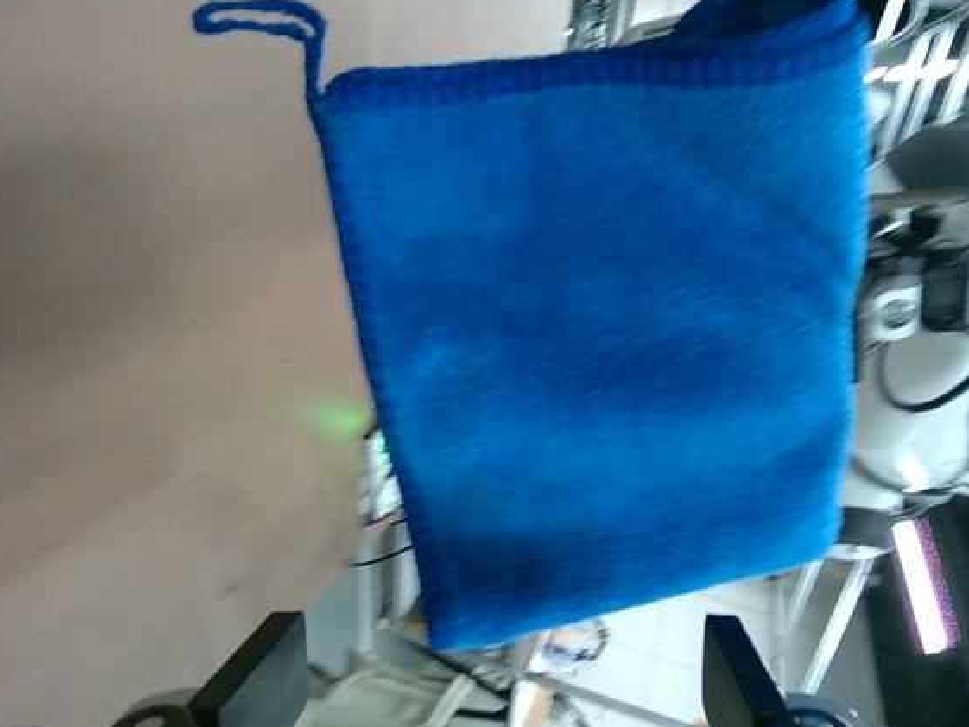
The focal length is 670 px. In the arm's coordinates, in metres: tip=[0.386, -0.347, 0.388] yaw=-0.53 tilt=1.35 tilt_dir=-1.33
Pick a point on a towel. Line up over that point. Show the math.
Towel: at (601, 246)
Spot straight below the gripper: left of the image
Gap right in the image: about 0.065 m
Gap up in the image: about 0.075 m
Image right, in the arm's axes = (cos(yaw), sin(yaw)) = (cos(-0.53), sin(-0.53)) = (0.863, -0.506)
Image up, in the arm's axes = (-sin(yaw), cos(yaw)) = (0.506, 0.863)
Move = gap right * image right + gap up * image up = 0.065 * (0.863, -0.506) + 0.075 * (0.506, 0.863) = (0.094, 0.032) m
Goal = tip + move = (0.386, -0.347) + (0.094, 0.032) = (0.480, -0.315) m
Length of the move = sqrt(0.094^2 + 0.032^2) = 0.099 m
Already lined up (within 0.02 m)? 0.099 >= 0.02, so no
